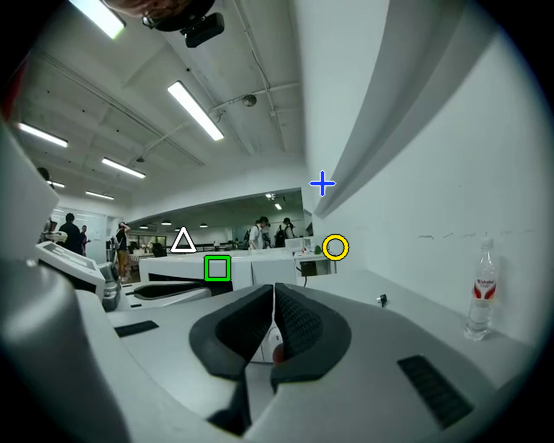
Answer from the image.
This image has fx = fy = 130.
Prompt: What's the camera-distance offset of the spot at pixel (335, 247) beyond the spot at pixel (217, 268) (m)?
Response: 1.45 m

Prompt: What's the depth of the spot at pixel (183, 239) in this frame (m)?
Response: 4.38 m

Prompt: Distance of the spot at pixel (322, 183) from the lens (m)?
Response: 1.35 m

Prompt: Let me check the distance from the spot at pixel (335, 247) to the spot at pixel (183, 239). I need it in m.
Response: 5.10 m

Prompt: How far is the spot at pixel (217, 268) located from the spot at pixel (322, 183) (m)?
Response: 1.36 m

